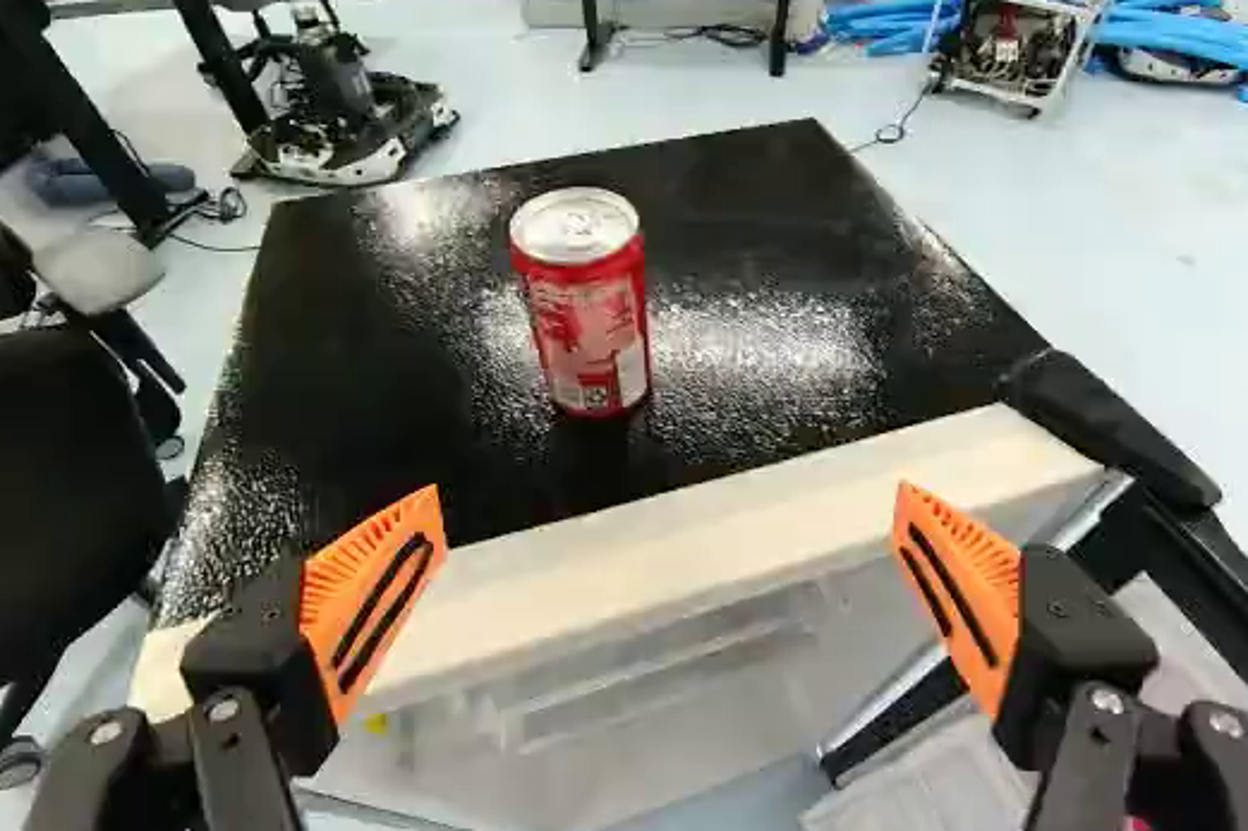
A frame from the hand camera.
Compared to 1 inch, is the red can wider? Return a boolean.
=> True
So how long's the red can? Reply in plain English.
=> 4.4 inches.
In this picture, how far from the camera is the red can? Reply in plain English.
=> Estimated at 9.6 inches.
